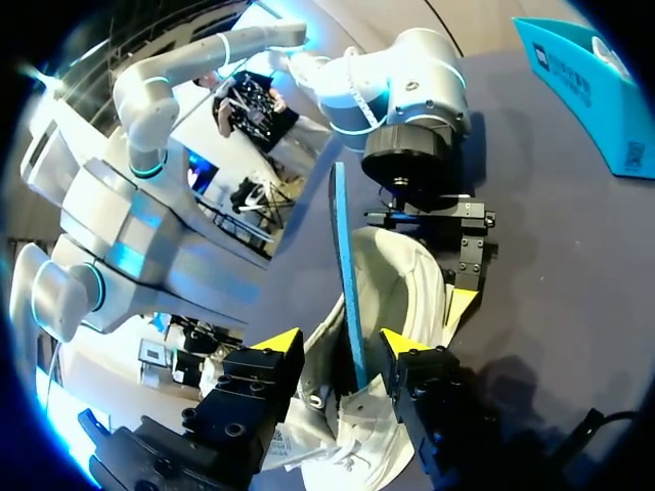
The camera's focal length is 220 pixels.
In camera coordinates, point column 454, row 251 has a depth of 21.5 cm.
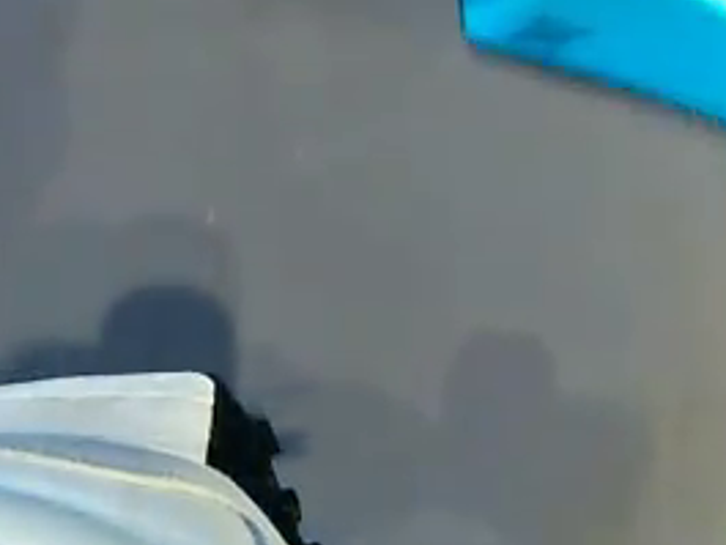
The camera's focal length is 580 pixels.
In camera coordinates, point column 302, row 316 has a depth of 31.3 cm.
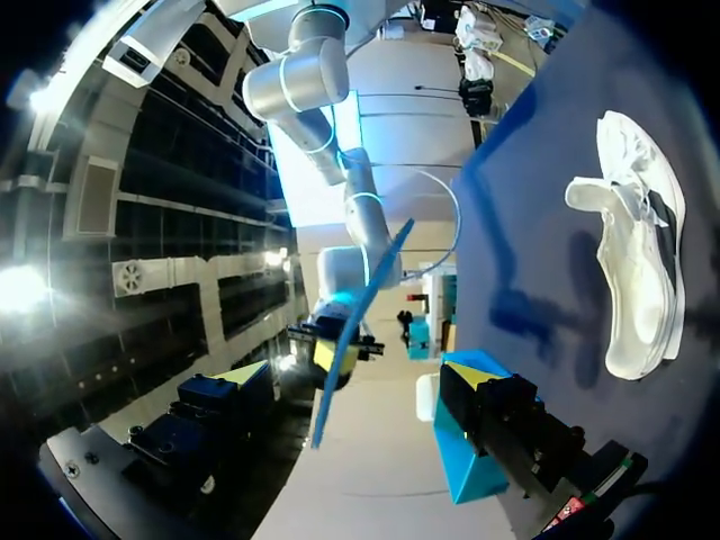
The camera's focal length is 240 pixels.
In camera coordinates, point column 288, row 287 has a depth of 617.6 cm.
